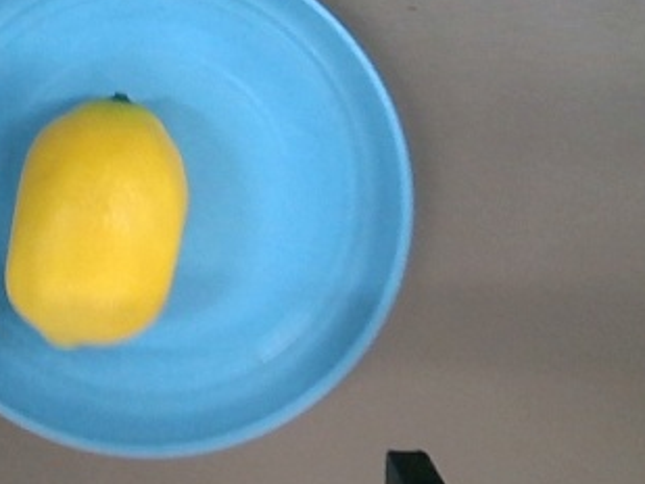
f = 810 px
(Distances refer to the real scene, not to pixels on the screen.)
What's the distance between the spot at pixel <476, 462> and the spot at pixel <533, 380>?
Measured point to point, the spot at pixel <476, 462> and the spot at pixel <533, 380> are 4.3 centimetres apart.
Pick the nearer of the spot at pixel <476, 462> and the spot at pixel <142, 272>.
Looking at the spot at pixel <476, 462> and the spot at pixel <142, 272>, the camera sits closer to the spot at pixel <142, 272>.
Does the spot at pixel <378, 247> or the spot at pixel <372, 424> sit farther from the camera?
Looking at the spot at pixel <378, 247> and the spot at pixel <372, 424>, the one further back is the spot at pixel <372, 424>.
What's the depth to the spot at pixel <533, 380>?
The spot at pixel <533, 380> sits 35.6 centimetres from the camera.
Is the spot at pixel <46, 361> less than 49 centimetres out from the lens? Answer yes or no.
Yes
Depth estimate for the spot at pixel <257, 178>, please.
From the viewpoint of this photo, the spot at pixel <257, 178> is 30.8 centimetres away.
